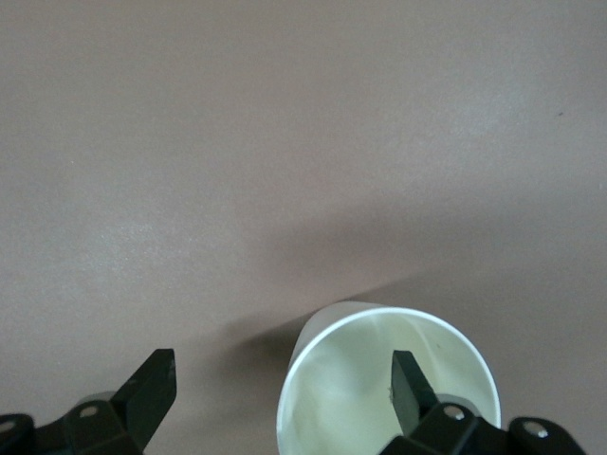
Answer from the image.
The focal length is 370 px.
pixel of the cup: [351, 378]
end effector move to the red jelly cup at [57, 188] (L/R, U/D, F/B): no red jelly cup in this image
